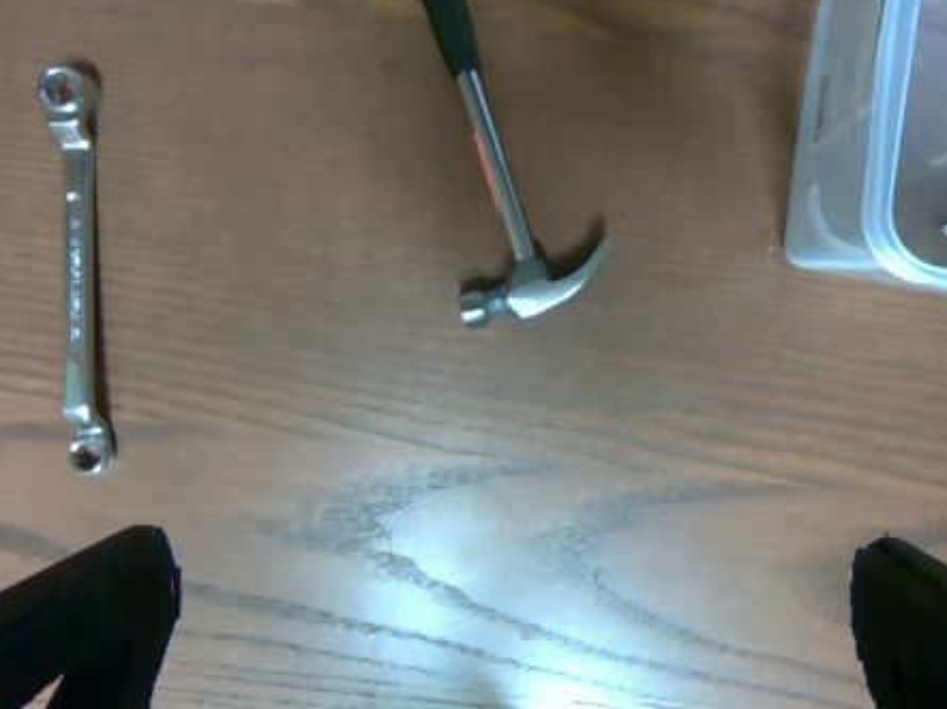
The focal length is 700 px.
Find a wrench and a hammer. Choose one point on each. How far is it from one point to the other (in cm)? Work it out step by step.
Wrench: pixel (67, 91), depth ≈ 28.7 cm
Hammer: pixel (528, 292), depth ≈ 27.9 cm
Gap in the image plane ≈ 20.9 cm
Depth gap = 28.7 - 27.9 = 0.8 cm
Distance = √(gap in the image plane² + depth gap²) = √(20.9² + 0.8²) = 20.9 cm
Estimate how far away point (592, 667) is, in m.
0.291
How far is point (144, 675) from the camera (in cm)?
9.0
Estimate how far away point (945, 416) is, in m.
0.293
